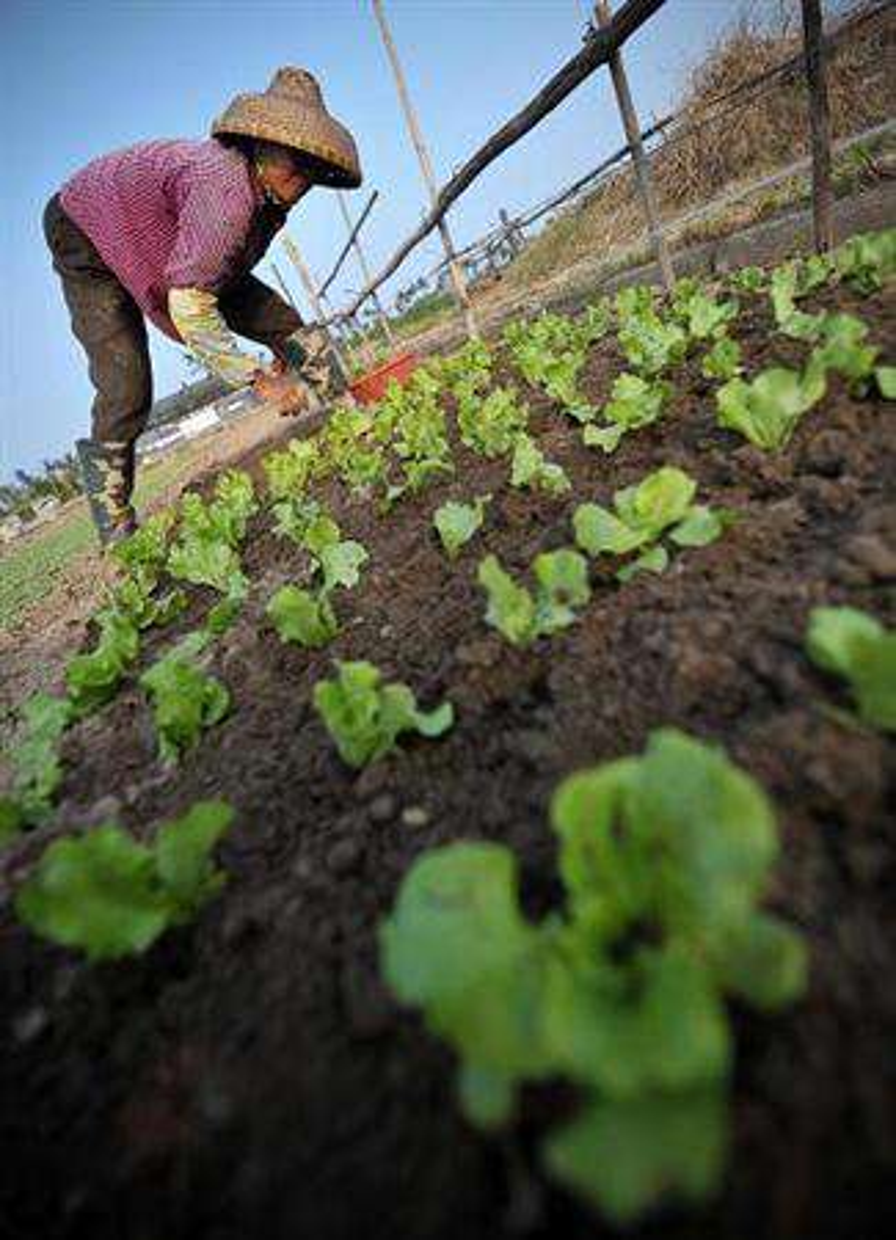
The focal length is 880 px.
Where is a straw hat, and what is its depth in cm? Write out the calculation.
Position in the image: (296, 125)
Endpoints: (238, 95), (359, 166)
Size in the image = sqrt((359 - 238)^2 + (166 - 95)^2) = 140 px
Real size ≈ 33.5 cm
Distance = focal length * real size / size in the image = 880 * 33.5 / 140 = 210.6 cm
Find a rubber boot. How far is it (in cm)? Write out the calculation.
Position in the image: (108, 486)
Endpoints: (100, 442), (117, 541)
Size in the image = sqrt((117 - 100)^2 + (541 - 442)^2) = 100 px
Real size ≈ 30.9 cm
Distance = focal length * real size / size in the image = 880 * 30.9 / 100 = 271.9 cm
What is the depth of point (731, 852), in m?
0.70
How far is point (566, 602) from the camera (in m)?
1.08
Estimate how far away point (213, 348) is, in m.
2.19
